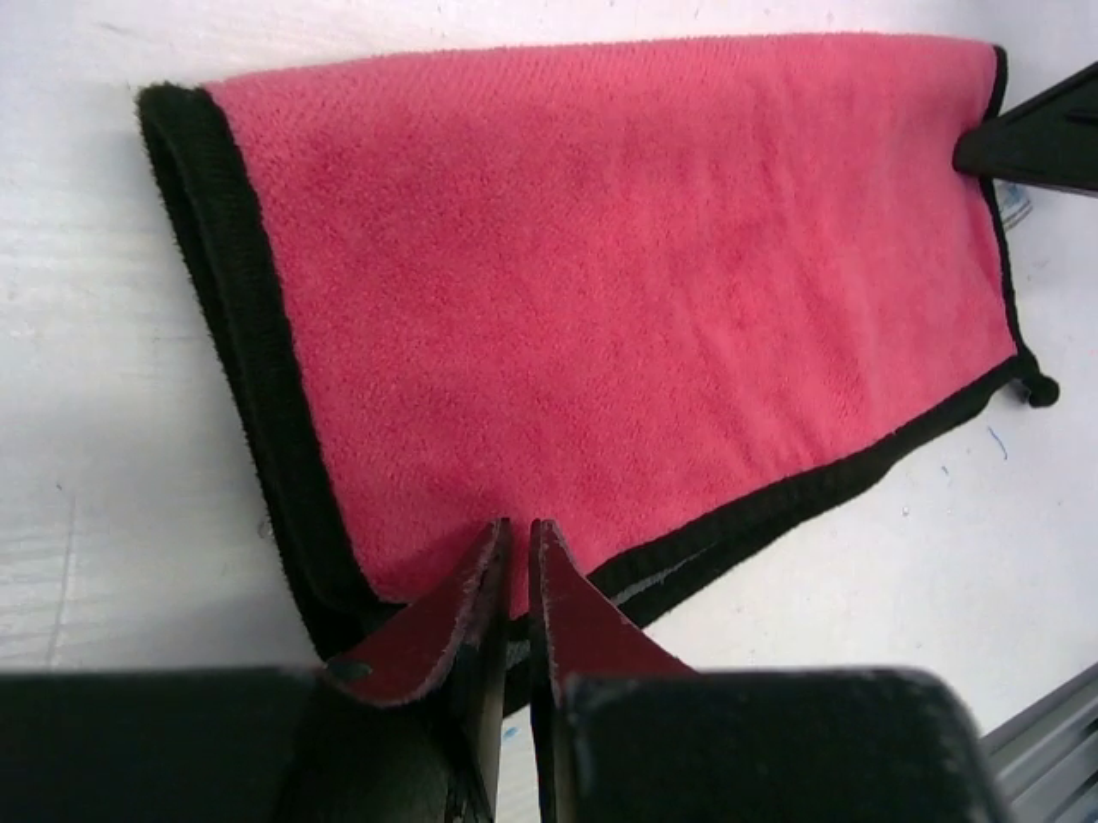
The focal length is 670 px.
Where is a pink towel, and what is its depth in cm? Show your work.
Position in the image: (649, 295)
Edges: (570, 47), (646, 620)
Apparent size = √((646 − 570)² + (620 − 47)²) = 578 px
Physical size ≈ 14.8 cm
Distance from the camera = focal length × physical size / apparent size = 670 × 14.8 / 578 = 17.2 cm
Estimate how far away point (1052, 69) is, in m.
0.305
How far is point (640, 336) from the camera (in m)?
0.177
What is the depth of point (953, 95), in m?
0.244
